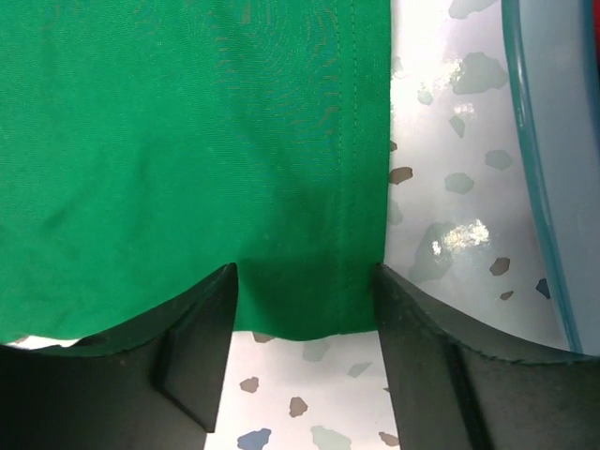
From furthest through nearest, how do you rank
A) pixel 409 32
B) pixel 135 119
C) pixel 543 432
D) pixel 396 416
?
1. pixel 135 119
2. pixel 409 32
3. pixel 396 416
4. pixel 543 432

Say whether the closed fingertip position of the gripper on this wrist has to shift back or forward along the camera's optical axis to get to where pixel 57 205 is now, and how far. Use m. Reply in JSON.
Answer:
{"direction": "forward", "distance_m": 0.019}

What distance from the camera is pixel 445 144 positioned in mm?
139

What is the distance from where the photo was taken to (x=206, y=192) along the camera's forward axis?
0.156 meters

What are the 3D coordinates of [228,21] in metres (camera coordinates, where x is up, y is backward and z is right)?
(0.082, -0.142, -0.031)

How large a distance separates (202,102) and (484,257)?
0.422ft

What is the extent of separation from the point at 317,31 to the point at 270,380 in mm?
149

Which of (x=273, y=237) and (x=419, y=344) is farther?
(x=273, y=237)

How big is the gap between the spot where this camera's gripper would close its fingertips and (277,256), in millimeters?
15

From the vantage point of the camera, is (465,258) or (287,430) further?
(287,430)

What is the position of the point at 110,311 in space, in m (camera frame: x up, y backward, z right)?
(-0.039, -0.175, -0.094)

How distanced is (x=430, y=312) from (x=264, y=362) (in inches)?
3.91

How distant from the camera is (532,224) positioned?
0.458ft

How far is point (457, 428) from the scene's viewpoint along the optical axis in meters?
0.069

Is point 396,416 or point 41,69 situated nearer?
point 396,416

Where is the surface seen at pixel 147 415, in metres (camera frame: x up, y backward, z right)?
(-0.034, -0.067, -0.029)

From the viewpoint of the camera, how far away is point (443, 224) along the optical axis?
145 millimetres

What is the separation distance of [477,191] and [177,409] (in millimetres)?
124

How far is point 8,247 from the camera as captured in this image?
0.177 metres

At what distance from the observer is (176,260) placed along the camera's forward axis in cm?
16.5

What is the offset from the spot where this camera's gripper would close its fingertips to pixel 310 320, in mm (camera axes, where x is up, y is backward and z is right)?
(-21, -10, 3)

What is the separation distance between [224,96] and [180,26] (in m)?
0.032

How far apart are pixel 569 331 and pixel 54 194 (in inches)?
8.89

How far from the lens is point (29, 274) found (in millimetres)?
177

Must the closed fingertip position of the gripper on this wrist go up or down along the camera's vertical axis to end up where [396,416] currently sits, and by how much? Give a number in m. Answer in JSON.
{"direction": "down", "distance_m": 0.039}

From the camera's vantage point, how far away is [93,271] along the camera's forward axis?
0.172 m

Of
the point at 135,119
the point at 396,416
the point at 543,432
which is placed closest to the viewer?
the point at 543,432
